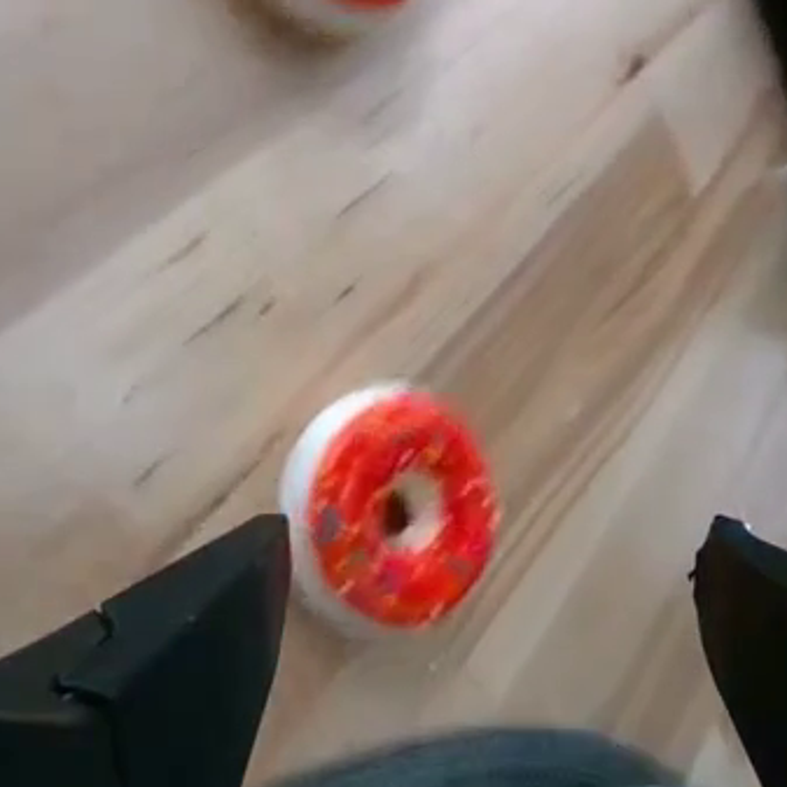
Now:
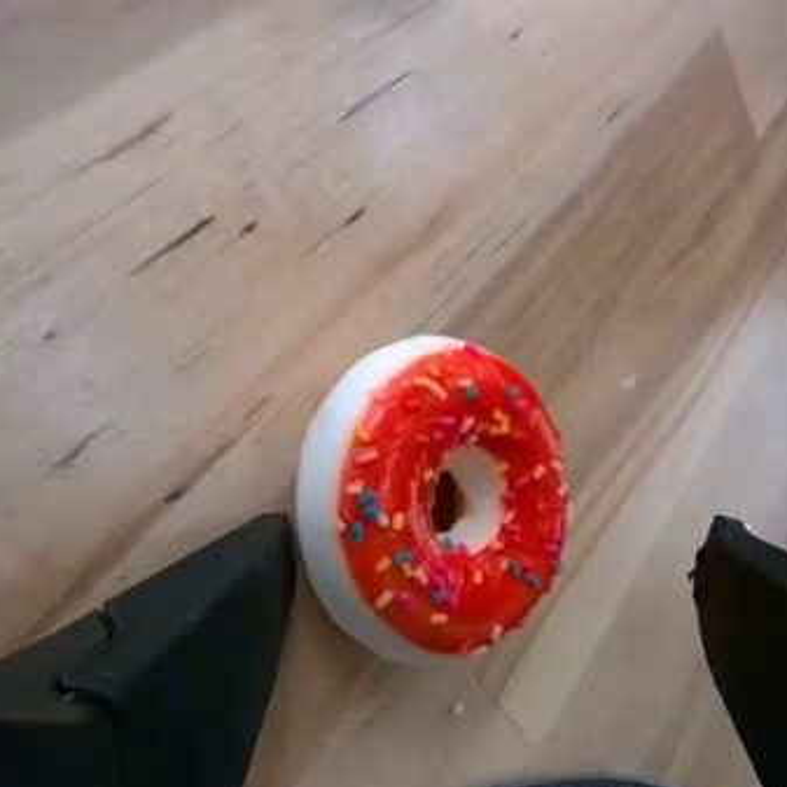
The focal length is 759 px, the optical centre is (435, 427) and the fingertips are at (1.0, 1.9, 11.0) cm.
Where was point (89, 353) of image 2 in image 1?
[157, 402]
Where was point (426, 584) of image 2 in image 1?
[378, 577]
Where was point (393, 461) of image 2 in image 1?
[348, 485]
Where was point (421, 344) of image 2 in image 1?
[376, 393]
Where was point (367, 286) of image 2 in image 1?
[357, 343]
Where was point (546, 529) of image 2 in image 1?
[475, 531]
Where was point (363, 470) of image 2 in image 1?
[325, 493]
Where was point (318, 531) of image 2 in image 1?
[300, 536]
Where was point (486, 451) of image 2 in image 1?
[424, 475]
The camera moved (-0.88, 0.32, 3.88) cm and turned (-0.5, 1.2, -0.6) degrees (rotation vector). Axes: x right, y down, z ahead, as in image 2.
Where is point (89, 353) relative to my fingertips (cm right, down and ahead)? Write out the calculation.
Match in image 1: (157, 402)
Lens distortion: small
With the camera's turn undone = (157, 402) rotated by (0.5, -1.2, 0.6) degrees = (139, 392)
Disparity in x = 139 - 89 = 50 px
Pixels from centre = 139 - 435 = -296 px
Depth = (focal length × move right - pixels from centre × move ahead) / disparity = (759 × (-0.88) - (-296) × 3.88) / 50 = (-667.92 - (-1148.48)) / 50 = 480.56 / 50 = 9.6 cm
Right of the camera = (x - centre x) × depth / focal length = (89 - 435) × 9.6 / 759 = -4.4 cm
Down from the camera = (y - centre y) × depth / focal length = (353 - 427) × 9.6 / 759 = -0.9 cm
Offset = (right, down, depth) - fingertips = (-4.4, -0.9, 9.6) - (1.0, 1.9, 11.0) = (-5.4, -2.8, -1.4) cm
Would the fingertips close on that exact spot? no
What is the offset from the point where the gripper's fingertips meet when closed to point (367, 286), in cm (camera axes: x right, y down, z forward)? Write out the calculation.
Match in image 1: (357, 343)
Lens distortion: small
With the camera's turn undone = (357, 343) rotated by (0.5, -1.2, 0.6) degrees = (342, 335)
Disparity in y = 335 - 286 = 49 px
Pixels from centre = 335 - 427 = -92 px
Depth = (focal length × move down - pixels from centre × move ahead) / disparity = (759 × 0.32 - (-92) × 3.88) / 49 = (242.88 - (-356.96)) / 49 = 599.84 / 49 = 12.2 cm
Right of the camera = (x - centre x) × depth / focal length = (367 - 435) × 12.2 / 759 = -1.1 cm
Down from the camera = (y - centre y) × depth / focal length = (286 - 427) × 12.2 / 759 = -2.3 cm
Offset = (right, down, depth) - fingertips = (-1.1, -2.3, 12.2) - (1.0, 1.9, 11.0) = (-2.1, -4.2, 1.2) cm
Would the fingertips close on that exact spot? no
